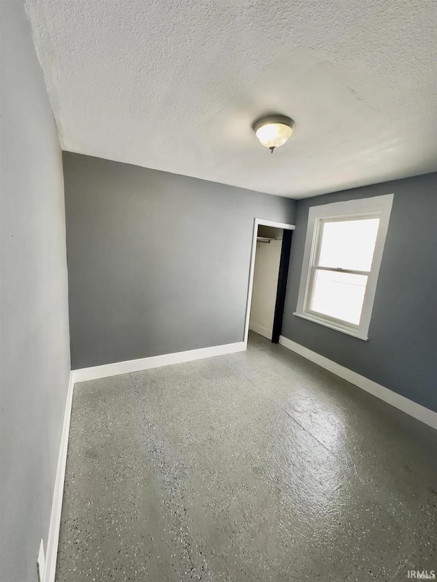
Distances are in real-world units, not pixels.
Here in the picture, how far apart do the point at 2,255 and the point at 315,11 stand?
1.35 meters

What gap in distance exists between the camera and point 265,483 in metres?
1.54

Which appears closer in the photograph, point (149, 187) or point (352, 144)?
point (352, 144)

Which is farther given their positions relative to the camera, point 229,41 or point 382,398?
point 382,398

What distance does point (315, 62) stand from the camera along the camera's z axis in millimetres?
1057

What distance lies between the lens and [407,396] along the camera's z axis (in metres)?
2.38

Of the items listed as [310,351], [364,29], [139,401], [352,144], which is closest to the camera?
[364,29]

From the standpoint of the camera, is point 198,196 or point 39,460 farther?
point 198,196

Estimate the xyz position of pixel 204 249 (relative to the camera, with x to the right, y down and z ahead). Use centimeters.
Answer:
(-18, -55, 301)

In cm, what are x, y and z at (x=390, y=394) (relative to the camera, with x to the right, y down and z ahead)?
(190, 114, 251)

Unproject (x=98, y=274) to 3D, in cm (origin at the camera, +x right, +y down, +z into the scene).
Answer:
(-129, -18, 246)

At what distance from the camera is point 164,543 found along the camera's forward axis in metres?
1.19

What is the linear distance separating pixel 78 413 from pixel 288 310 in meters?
3.11

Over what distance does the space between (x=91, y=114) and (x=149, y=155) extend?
673 mm

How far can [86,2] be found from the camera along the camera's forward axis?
85 centimetres

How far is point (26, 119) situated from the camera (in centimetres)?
89

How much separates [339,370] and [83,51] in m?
3.69

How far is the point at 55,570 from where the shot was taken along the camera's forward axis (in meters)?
1.05

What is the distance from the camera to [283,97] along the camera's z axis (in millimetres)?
1299

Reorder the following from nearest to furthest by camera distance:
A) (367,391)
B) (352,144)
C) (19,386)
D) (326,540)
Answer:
(19,386), (326,540), (352,144), (367,391)

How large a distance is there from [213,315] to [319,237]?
1.94 meters

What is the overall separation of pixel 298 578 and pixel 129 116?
2.78m

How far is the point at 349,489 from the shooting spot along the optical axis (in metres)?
1.54
